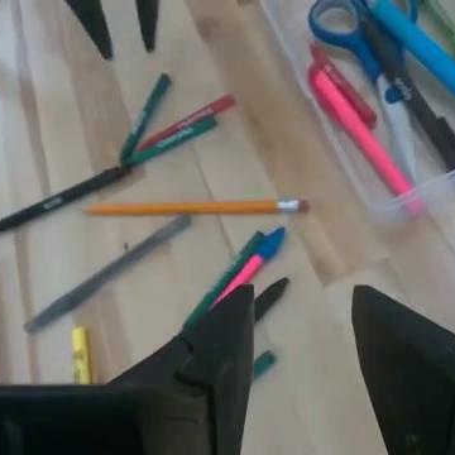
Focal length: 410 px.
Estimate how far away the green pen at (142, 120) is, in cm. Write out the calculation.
Actual span ≈ 8.6 cm
Edges: (121, 160), (168, 75)
Span in pixels = √((168 − 121)² + (160 − 75)²) = 97 px
Depth = focal length × actual span ÷ span in pixels = 410 × 8.6 ÷ 97 = 36.4 cm
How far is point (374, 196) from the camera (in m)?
0.266
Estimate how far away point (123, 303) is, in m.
0.296
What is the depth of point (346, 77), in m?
0.304
